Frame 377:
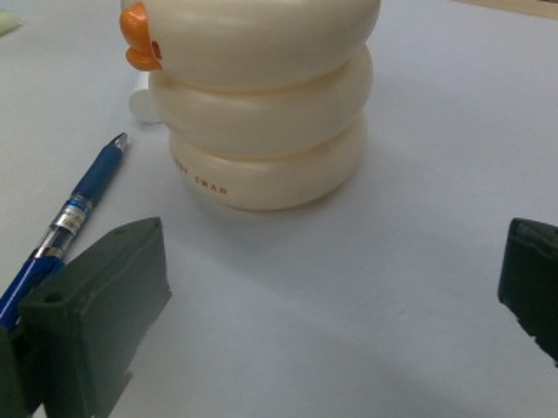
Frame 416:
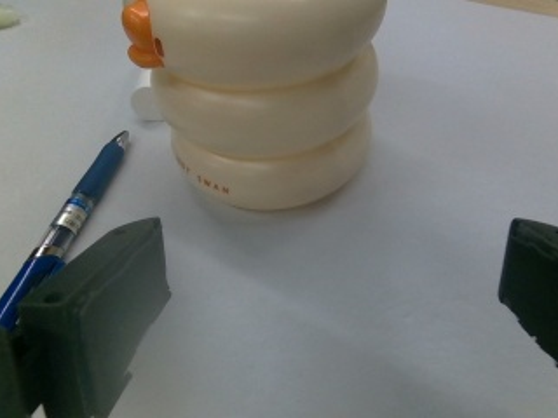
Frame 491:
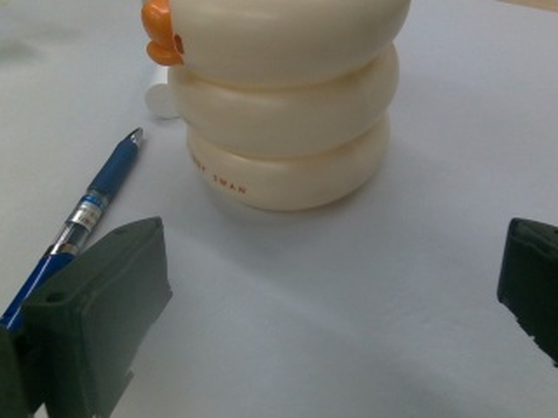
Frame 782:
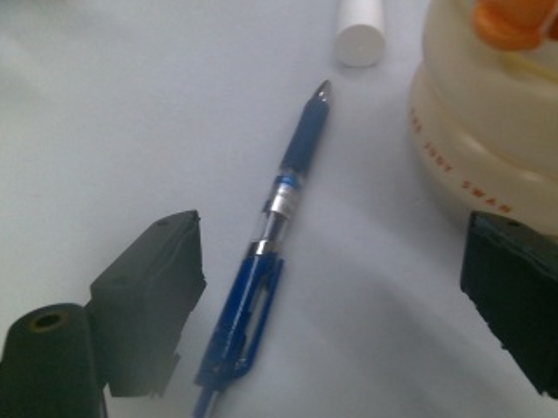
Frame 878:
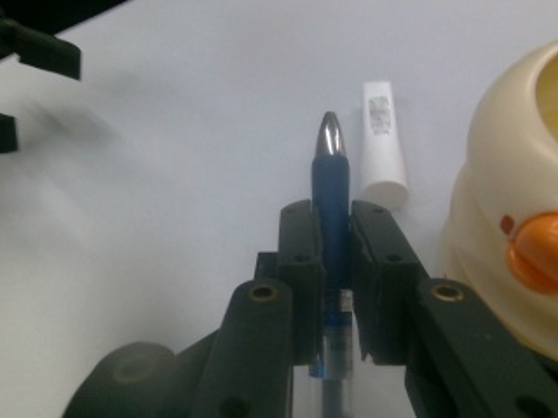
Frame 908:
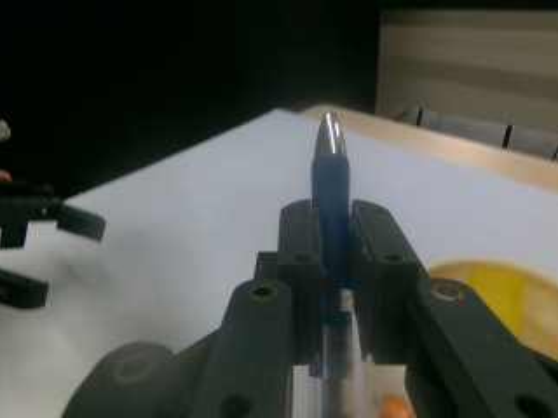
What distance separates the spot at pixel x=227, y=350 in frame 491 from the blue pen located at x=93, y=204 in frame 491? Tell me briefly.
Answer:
~9.9 cm
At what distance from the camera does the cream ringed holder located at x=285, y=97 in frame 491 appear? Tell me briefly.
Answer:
Roughly 13.5 cm from the viewpoint.
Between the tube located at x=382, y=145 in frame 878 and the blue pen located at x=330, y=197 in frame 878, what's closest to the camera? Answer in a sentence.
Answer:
That's the blue pen.
